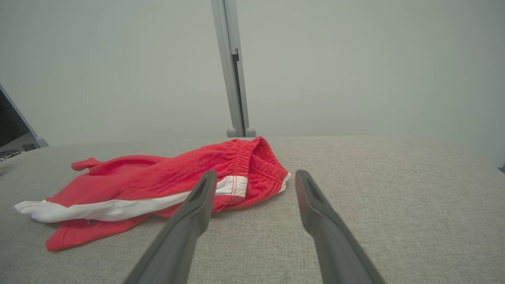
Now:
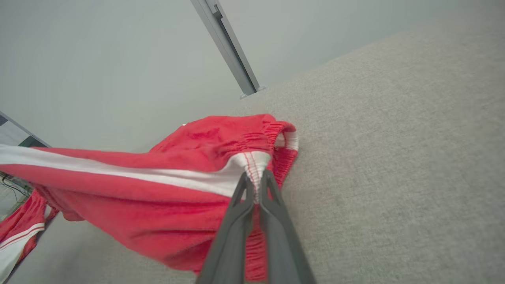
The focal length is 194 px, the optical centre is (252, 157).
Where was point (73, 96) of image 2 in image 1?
[64, 65]
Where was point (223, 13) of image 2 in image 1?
[240, 57]
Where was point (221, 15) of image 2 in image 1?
[237, 59]
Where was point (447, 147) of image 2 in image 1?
[379, 256]
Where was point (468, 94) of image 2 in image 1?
[405, 215]
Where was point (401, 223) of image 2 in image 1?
out of view
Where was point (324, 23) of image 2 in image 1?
[319, 100]
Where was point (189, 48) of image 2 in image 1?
[199, 72]
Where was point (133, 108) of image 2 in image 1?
[121, 101]
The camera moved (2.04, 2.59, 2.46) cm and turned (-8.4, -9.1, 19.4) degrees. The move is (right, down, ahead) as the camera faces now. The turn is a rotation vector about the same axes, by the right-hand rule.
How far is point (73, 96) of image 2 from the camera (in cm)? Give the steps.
In image 1: (64, 65)
Lens distortion: too large to triangulate
Depth ≈ 73.1 cm
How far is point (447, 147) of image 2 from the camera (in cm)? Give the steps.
In image 1: (379, 256)
Lens distortion: too large to triangulate
Depth ≈ 13.9 cm
